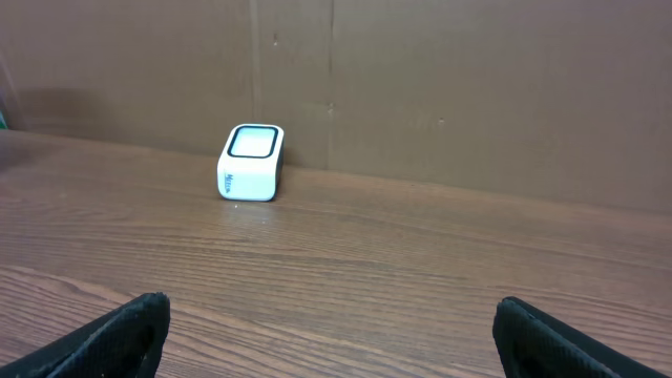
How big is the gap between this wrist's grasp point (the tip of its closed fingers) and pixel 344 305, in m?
0.264

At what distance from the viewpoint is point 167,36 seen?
2.087 feet

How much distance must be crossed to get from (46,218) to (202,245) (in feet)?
0.777

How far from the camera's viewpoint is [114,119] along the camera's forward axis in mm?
749

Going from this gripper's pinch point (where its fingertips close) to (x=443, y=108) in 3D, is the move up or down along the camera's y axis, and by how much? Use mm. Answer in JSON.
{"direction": "up", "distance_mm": 166}

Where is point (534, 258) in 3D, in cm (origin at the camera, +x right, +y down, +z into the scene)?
(25.4, 9.0, 42.6)

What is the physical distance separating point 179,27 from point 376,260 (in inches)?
21.79

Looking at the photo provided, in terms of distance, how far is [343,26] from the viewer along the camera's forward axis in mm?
552

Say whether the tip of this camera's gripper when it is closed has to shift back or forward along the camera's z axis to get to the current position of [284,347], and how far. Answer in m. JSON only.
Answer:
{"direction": "forward", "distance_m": 0.202}

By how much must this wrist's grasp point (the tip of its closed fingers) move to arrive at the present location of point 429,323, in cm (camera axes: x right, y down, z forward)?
(9.4, 9.6, 23.1)

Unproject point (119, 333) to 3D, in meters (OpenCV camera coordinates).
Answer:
(-0.047, 0.032, 0.074)

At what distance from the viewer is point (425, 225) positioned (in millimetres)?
490

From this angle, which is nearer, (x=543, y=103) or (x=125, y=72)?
(x=543, y=103)

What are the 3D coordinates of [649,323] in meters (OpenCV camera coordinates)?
(0.315, 0.136, 0.337)

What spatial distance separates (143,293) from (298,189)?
0.291 m

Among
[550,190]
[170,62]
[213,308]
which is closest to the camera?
[213,308]

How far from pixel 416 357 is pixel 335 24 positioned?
0.493m

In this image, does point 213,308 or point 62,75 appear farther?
point 62,75

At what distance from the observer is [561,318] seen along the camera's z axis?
0.338 m

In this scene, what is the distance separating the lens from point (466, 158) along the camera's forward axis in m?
0.589

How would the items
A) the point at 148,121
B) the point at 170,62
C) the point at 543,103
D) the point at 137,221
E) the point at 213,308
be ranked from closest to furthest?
the point at 213,308, the point at 137,221, the point at 543,103, the point at 170,62, the point at 148,121

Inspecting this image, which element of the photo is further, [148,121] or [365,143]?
[148,121]

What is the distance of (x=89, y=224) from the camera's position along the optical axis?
18.11 inches

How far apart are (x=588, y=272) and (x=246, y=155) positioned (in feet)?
1.587

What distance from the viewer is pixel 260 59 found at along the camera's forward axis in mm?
610

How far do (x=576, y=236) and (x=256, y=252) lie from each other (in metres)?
0.443

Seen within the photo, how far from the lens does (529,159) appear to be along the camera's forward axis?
22.21 inches
